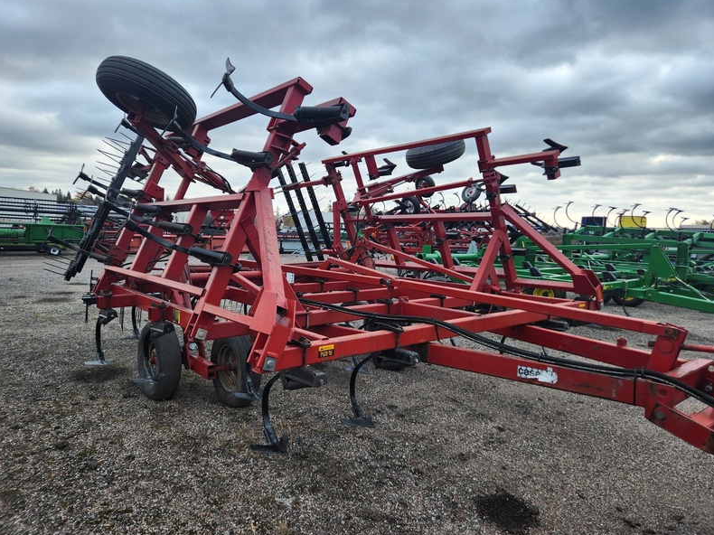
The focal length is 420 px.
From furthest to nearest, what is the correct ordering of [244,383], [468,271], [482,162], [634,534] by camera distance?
[468,271]
[482,162]
[244,383]
[634,534]

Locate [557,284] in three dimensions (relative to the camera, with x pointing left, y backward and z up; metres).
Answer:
(-2.05, -4.30, -0.17)

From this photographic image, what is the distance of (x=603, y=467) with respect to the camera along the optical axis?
2.69m

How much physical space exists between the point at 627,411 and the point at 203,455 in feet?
11.1

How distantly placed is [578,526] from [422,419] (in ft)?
4.28

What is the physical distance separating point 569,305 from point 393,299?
4.88 feet

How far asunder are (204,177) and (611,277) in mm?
6040

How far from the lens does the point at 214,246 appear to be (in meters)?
7.82

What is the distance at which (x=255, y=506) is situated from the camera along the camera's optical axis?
2203 millimetres

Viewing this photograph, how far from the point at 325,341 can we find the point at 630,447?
7.69ft

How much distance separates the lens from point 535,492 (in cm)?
242

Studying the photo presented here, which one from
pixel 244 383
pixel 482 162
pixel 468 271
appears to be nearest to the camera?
pixel 244 383

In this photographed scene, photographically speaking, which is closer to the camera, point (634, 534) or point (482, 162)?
point (634, 534)

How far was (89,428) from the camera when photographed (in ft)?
9.65

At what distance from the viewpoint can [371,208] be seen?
606 cm

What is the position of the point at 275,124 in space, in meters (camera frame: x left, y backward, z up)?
(0.60, -3.08, 1.05)

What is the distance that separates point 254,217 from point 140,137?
2101 millimetres

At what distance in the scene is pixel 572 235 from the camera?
889 centimetres

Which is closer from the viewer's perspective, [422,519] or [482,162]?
[422,519]

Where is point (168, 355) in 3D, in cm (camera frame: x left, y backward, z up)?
(148, -332, -69)

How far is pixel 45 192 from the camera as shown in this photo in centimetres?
3517

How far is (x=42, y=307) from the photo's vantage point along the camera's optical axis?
688 cm

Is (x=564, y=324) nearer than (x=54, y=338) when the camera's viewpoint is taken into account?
Yes
